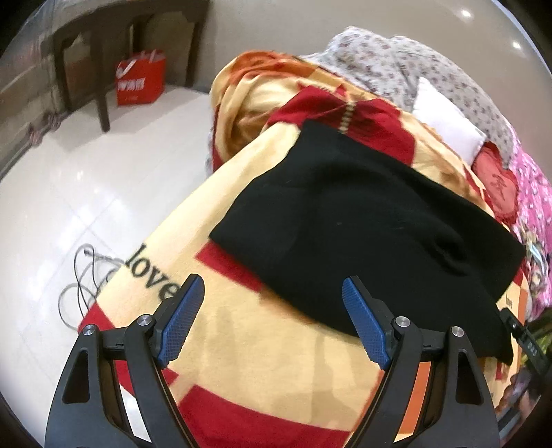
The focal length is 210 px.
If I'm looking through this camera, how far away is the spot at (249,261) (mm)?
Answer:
about 150 mm
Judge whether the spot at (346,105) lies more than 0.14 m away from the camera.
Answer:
yep
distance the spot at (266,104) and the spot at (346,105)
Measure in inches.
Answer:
about 6.3 in
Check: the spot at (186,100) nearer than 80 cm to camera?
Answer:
nope
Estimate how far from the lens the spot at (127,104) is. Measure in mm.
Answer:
about 1028 mm
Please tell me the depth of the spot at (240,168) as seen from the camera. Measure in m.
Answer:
about 0.211 m
